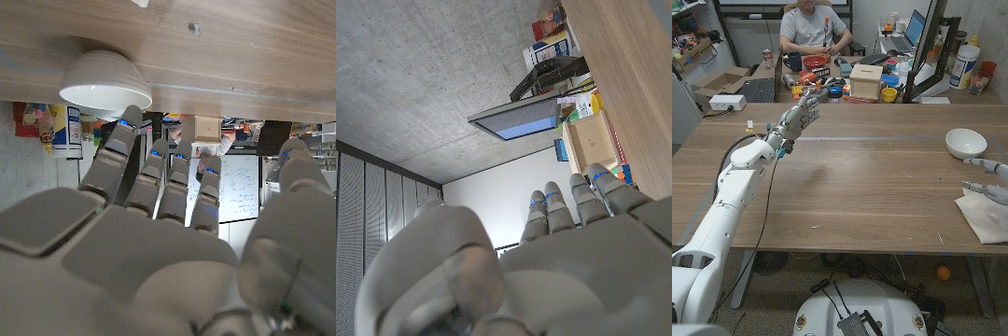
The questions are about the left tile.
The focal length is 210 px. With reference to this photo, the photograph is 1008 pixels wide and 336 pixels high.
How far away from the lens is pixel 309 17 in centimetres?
23.1

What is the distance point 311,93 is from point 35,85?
66.0 centimetres

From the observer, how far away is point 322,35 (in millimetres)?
263

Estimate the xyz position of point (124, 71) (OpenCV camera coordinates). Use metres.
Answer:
(-0.060, -0.133, 0.331)

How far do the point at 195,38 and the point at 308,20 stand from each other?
14.9 cm

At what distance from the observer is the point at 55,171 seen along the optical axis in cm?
152.5

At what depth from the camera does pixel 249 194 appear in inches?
95.66

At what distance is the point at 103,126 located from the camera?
928 mm

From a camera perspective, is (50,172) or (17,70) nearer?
(17,70)

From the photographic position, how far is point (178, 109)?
698 mm

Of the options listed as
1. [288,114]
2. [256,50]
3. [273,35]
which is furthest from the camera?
[288,114]

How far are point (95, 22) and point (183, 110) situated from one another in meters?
0.444

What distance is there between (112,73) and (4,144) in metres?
0.801

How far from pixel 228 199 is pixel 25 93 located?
7.095ft

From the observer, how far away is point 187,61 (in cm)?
37.0

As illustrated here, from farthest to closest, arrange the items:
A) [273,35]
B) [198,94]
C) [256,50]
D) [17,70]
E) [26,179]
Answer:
[26,179] > [198,94] > [17,70] > [256,50] > [273,35]

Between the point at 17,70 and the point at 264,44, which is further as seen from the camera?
the point at 17,70

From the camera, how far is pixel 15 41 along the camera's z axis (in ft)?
1.140

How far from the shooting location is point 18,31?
0.323m

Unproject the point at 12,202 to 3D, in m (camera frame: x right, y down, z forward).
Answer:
(-0.606, 0.129, 0.978)

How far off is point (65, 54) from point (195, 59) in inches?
8.19

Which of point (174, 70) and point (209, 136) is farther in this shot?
point (209, 136)

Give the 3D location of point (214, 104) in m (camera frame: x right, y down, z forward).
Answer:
(0.144, -0.181, 0.619)
